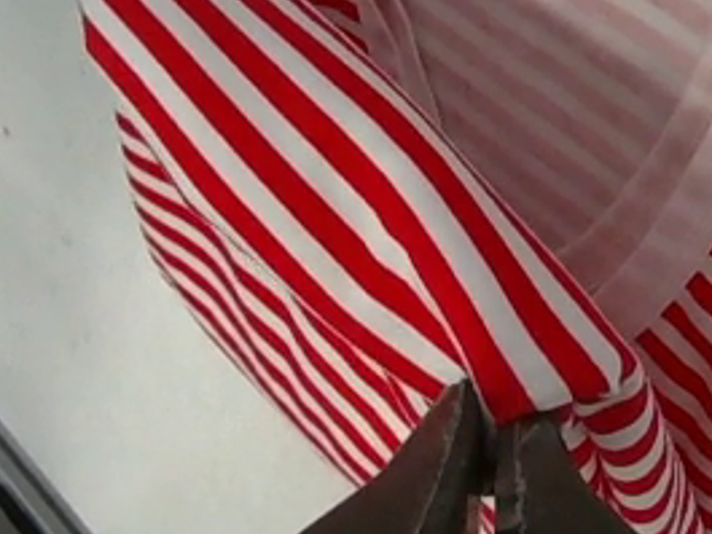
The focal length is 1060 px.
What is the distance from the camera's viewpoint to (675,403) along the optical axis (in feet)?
0.680

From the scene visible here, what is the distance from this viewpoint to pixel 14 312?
60.7 cm

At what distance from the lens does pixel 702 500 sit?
0.207 m

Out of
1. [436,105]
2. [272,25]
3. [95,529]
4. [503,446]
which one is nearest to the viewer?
[503,446]

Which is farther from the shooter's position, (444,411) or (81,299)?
(81,299)

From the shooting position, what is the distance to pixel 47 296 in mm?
557

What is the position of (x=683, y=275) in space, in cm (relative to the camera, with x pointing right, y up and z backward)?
(6.6, -0.2, -20.4)

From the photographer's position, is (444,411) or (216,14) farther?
(216,14)

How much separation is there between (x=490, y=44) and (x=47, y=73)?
28.5 centimetres

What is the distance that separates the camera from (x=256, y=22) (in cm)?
21.3

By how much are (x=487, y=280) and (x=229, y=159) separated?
0.072 meters

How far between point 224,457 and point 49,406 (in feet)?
0.655

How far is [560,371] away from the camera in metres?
0.150

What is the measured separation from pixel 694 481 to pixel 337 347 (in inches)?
3.05

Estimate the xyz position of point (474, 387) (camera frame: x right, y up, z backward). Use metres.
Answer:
(0.017, -0.017, -0.149)

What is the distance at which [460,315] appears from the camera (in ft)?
0.527

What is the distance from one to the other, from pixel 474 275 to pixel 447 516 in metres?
0.072

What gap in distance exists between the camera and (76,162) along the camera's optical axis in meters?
0.482

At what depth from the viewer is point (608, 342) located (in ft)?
0.507

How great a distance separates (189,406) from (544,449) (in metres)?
0.351

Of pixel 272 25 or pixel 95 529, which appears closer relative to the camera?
pixel 272 25

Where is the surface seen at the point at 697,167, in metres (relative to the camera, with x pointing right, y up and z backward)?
(0.067, 0.020, -0.199)

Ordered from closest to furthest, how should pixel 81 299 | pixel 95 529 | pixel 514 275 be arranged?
pixel 514 275 → pixel 81 299 → pixel 95 529
